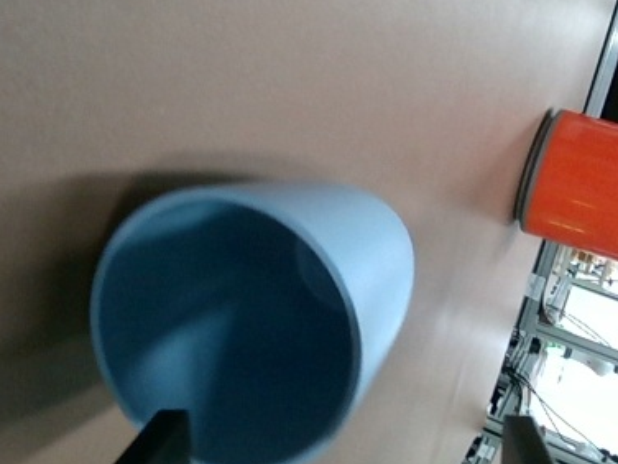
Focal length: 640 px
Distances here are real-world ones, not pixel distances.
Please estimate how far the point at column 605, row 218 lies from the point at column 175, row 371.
approximately 655 millimeters

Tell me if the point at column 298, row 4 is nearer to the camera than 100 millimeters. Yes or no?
no

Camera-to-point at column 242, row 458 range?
approximately 183 millimeters

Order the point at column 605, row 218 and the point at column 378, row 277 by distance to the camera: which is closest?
the point at column 378, row 277

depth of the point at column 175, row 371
approximately 199 millimeters

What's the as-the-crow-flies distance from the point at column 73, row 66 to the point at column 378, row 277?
approximately 97 millimeters

